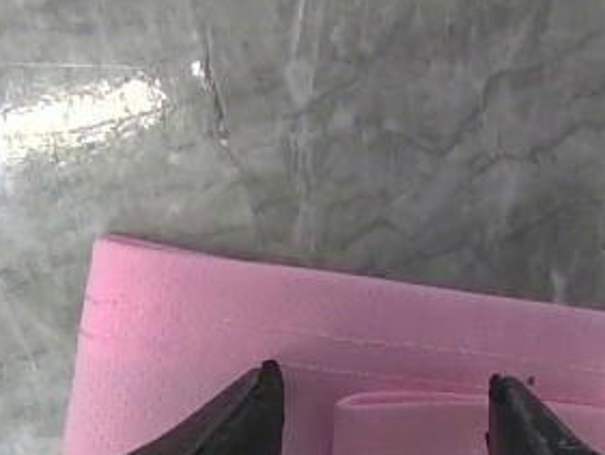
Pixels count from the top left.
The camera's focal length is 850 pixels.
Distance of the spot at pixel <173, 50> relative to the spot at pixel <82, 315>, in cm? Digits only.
4.8
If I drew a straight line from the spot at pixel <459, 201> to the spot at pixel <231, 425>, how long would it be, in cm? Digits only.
6.3
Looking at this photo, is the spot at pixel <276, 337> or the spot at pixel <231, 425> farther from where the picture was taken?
spot at pixel <276, 337>
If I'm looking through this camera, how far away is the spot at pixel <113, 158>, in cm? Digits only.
15.0
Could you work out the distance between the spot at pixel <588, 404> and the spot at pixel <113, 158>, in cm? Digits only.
9.7
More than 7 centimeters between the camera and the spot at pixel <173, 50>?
yes
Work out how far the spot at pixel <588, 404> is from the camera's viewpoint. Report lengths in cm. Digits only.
15.3
